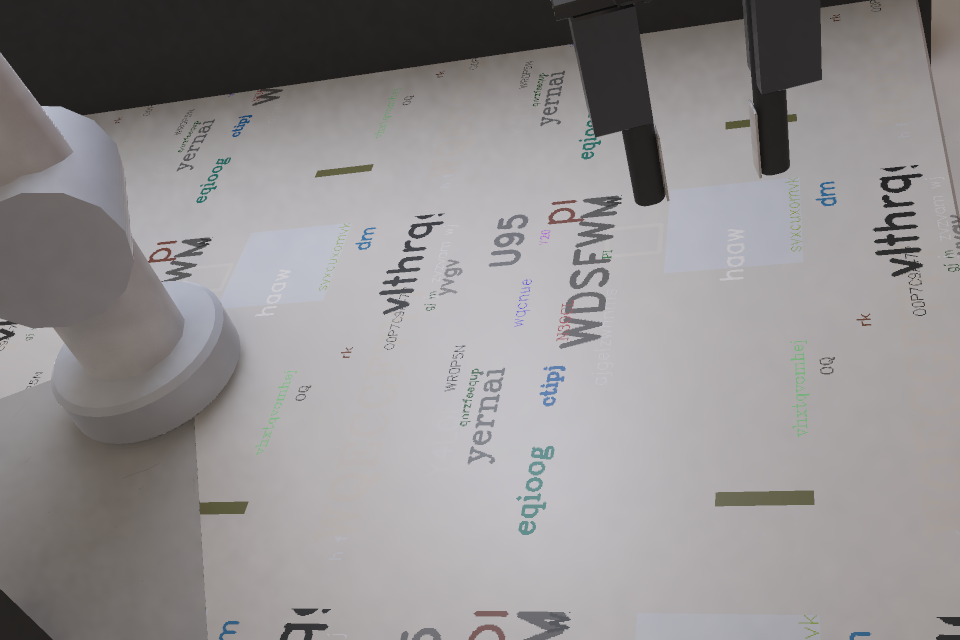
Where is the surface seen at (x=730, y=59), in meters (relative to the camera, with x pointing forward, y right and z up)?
(0.836, 0.188, 0.196)

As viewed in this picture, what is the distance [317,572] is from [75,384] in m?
0.226

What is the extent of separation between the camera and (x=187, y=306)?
74.0cm

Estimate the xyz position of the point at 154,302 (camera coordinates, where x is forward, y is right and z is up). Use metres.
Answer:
(0.693, -0.203, 0.011)

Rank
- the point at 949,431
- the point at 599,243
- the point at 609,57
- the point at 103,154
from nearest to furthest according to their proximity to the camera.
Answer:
the point at 609,57 < the point at 949,431 < the point at 103,154 < the point at 599,243

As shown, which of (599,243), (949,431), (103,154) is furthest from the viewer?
(599,243)

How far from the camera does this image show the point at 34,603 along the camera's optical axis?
2.094 ft

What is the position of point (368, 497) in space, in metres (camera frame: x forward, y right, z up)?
(0.628, -0.063, -0.100)

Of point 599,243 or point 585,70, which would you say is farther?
point 599,243

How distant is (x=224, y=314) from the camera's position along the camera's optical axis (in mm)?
733

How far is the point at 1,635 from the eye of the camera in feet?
1.762

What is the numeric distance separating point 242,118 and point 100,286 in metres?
0.368

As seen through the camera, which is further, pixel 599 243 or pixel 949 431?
pixel 599 243

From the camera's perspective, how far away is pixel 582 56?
0.399 m

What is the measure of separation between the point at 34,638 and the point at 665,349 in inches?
14.78

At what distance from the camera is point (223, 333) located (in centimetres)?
72.1

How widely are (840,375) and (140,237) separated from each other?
55.0cm

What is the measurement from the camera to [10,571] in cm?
66.1

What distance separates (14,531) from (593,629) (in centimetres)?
37.4

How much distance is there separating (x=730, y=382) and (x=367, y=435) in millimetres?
214

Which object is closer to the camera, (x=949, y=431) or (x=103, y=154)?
(x=949, y=431)

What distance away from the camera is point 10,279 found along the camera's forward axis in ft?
2.027

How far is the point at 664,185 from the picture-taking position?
453 millimetres
